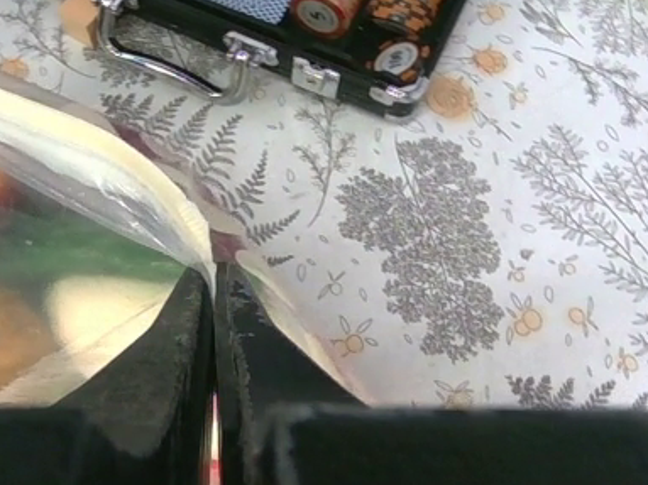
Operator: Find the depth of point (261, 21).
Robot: 0.424 meters
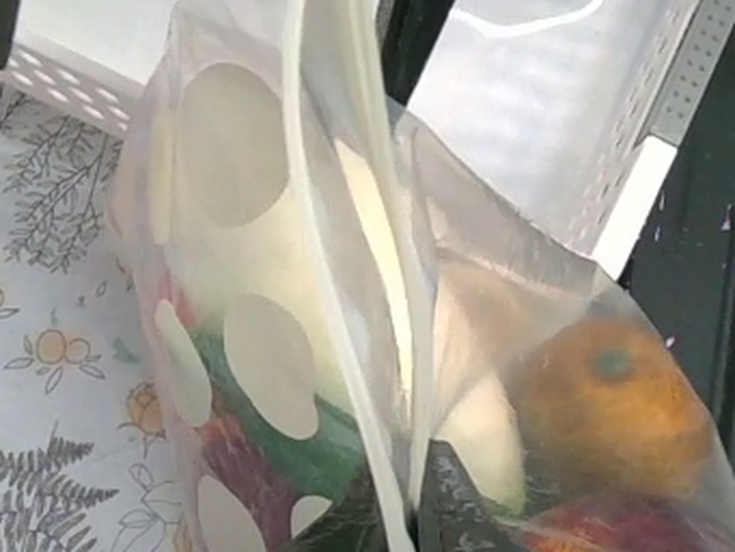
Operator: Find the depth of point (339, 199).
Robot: 0.142 meters
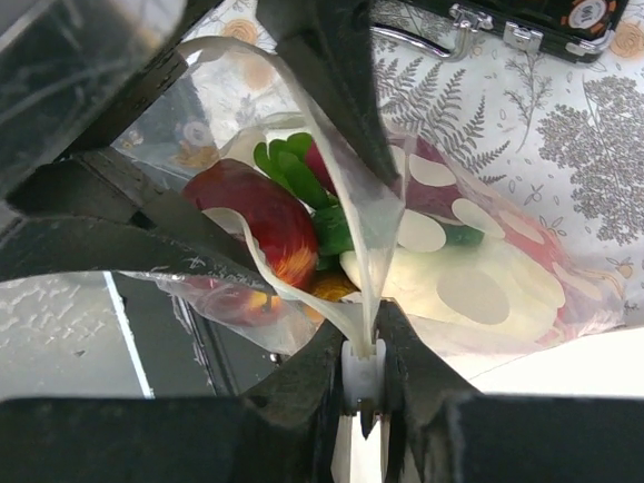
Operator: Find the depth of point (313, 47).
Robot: 0.129 meters
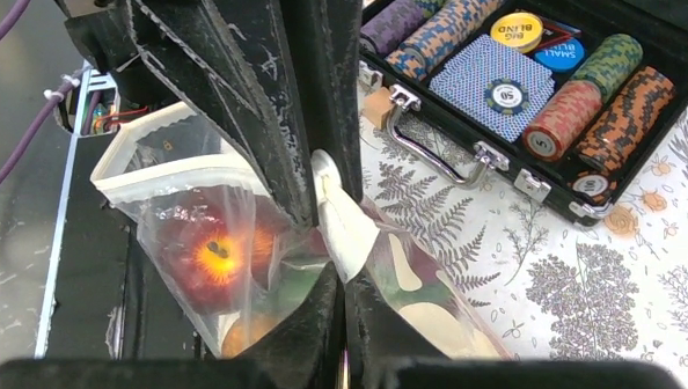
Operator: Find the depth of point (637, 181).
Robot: 0.447 meters
